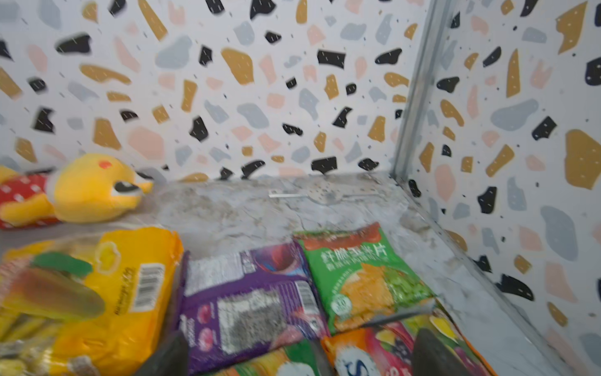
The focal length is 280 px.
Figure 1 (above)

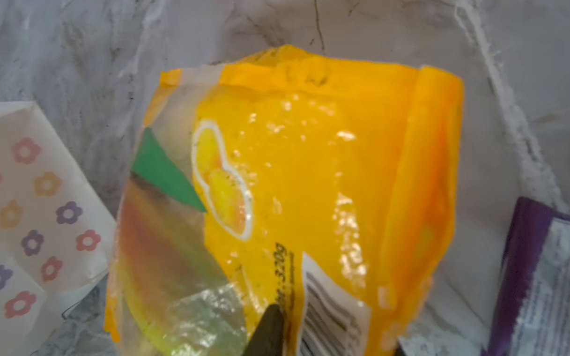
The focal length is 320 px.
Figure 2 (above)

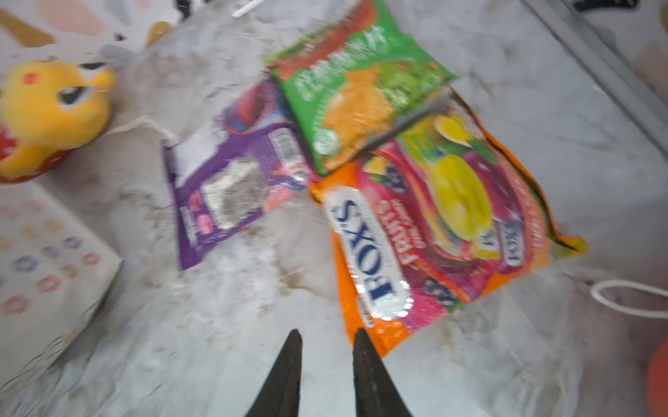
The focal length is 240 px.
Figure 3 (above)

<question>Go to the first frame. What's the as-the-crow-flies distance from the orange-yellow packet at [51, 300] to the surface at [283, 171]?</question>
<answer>~39.8 centimeters</answer>
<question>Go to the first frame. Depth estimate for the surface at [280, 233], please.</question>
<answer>40.8 centimeters, roughly.</answer>
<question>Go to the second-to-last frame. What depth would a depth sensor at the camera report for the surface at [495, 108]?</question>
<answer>Roughly 12.6 centimeters.</answer>
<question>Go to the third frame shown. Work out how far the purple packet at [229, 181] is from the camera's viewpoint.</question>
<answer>Estimated at 21.5 centimeters.</answer>
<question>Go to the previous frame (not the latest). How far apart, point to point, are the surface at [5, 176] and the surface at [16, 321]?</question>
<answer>My estimate is 8.0 centimeters.</answer>
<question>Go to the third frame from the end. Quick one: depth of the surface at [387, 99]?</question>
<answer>Roughly 54.3 centimeters from the viewpoint.</answer>
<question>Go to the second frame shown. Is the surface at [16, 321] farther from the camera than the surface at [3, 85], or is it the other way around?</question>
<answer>It's the surface at [3, 85].</answer>
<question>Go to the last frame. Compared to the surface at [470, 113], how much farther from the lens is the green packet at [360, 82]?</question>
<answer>That's about 3.1 centimeters.</answer>
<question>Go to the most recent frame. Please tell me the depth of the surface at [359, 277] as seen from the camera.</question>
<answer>17.6 centimeters.</answer>
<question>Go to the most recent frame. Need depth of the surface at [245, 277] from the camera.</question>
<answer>Looks like 22.1 centimeters.</answer>
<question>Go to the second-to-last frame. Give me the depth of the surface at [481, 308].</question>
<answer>13.0 centimeters, roughly.</answer>
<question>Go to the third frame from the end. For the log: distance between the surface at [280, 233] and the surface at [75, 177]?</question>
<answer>Around 26.9 centimeters.</answer>
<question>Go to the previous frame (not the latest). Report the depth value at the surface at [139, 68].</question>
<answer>It's roughly 25.9 centimeters from the lens.</answer>
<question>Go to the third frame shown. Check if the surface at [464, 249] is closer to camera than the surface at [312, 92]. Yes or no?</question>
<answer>Yes.</answer>
